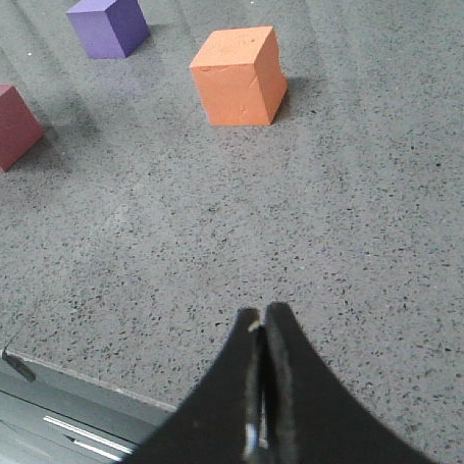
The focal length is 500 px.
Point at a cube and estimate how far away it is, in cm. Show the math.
Location: (241, 82)
Opposite edges: (234, 28), (242, 124)
Apparent size = √((242 − 234)² + (124 − 28)²) = 96 px
Real size ≈ 8.4 cm
Distance from the camera = focal length × real size ÷ apparent size = 500 × 8.4 ÷ 96 = 43.8 cm
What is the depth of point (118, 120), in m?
0.509
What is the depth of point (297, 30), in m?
0.559
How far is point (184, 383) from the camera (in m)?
0.284
